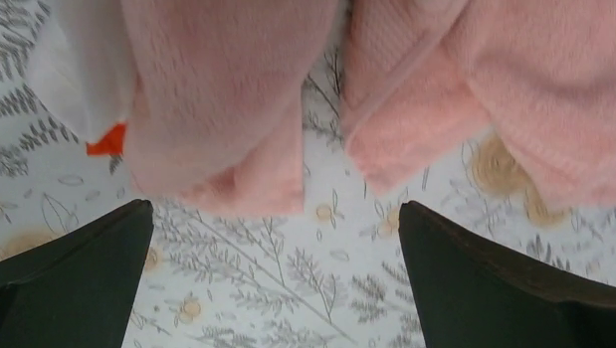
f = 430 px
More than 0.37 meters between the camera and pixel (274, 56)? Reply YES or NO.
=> NO
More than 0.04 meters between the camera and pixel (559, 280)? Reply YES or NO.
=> YES
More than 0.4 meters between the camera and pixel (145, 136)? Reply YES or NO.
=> NO
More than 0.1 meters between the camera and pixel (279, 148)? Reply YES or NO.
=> YES
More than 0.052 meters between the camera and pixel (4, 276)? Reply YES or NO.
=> YES
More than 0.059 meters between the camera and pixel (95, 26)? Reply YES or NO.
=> YES
